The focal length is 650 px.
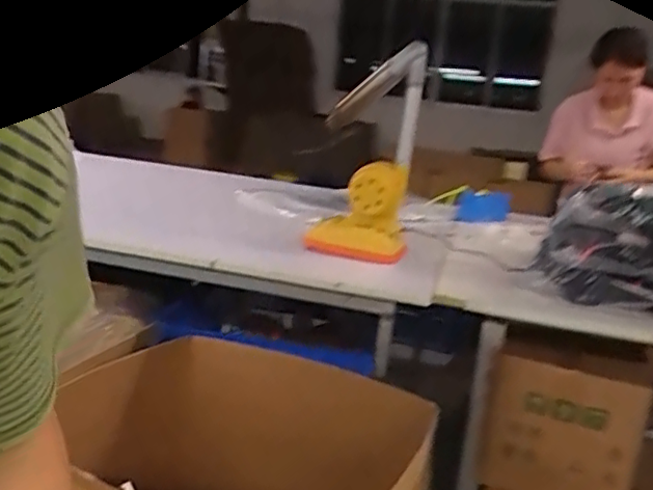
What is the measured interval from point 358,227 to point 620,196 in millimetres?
647

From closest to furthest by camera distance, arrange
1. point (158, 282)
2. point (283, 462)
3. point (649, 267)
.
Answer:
point (649, 267), point (283, 462), point (158, 282)

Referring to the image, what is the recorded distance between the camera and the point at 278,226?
6.882ft

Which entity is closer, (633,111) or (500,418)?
(500,418)

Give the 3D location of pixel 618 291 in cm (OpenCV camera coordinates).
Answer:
(58.4, 9.3, 128.7)

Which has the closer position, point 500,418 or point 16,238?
point 16,238

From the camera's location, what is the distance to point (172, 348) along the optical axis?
143.7 centimetres

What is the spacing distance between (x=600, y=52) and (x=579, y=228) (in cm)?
108.3

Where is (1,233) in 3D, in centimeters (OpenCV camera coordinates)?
(-13.6, -0.5, 27.2)

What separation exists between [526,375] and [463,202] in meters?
0.888

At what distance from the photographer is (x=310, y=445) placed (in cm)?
134.8

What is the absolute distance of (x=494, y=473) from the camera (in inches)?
57.48

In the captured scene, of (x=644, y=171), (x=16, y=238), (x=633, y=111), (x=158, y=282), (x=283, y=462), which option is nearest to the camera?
(x=16, y=238)

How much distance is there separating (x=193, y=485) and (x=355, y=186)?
0.751 metres

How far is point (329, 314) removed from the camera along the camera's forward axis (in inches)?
97.83

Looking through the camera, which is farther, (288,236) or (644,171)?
(644,171)

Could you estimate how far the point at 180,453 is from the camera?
53.11 inches

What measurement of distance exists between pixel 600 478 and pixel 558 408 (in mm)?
173

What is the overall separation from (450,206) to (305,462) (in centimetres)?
117.3

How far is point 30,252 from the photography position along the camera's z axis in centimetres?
28.9

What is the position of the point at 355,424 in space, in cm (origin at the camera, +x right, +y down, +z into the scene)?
(6.0, 37.0, 133.6)

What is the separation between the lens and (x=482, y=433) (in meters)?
1.469

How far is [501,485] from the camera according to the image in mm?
1455
